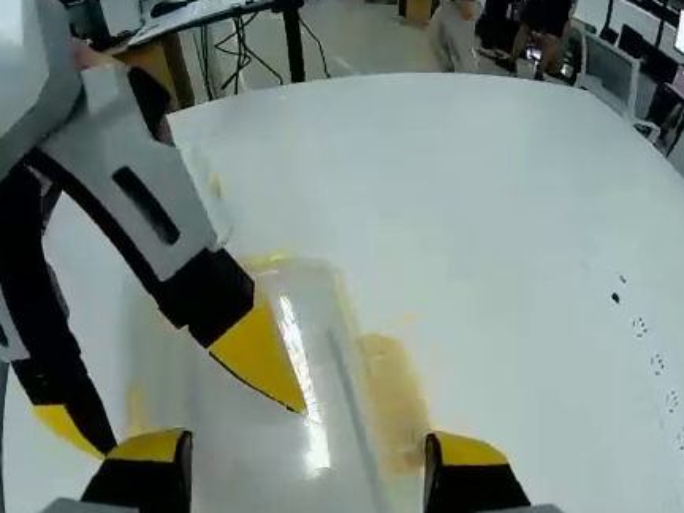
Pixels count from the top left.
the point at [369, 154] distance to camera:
362 mm.
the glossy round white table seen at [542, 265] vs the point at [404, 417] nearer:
The point at [404, 417].
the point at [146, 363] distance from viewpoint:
204 mm.
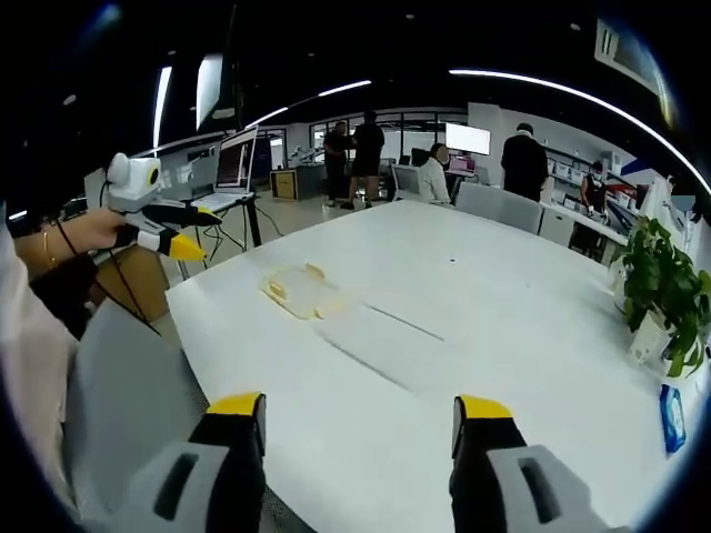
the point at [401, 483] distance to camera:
165 mm.
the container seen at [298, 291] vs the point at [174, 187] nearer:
The container seen at [298, 291].
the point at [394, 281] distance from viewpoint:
488 mm.
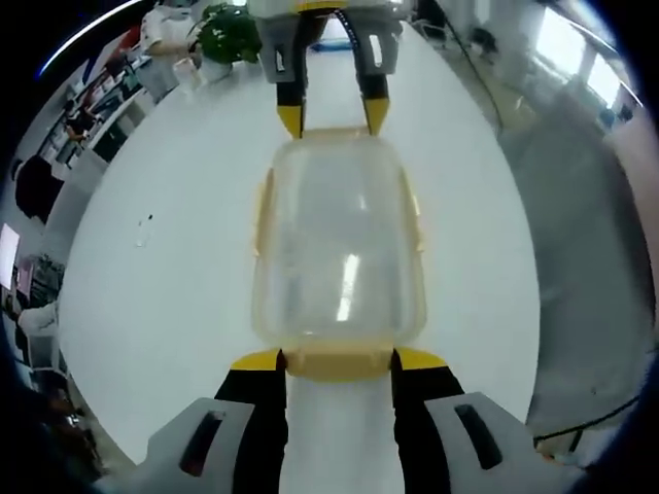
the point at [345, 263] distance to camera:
197 mm.
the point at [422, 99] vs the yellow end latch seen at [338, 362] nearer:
The yellow end latch seen at [338, 362].
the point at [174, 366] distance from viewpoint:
180 mm.
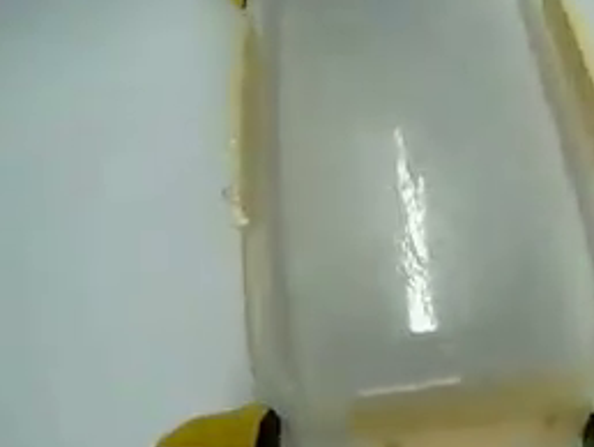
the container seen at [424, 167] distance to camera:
139 mm.
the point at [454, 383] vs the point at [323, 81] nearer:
The point at [454, 383].
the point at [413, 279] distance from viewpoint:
132 mm.
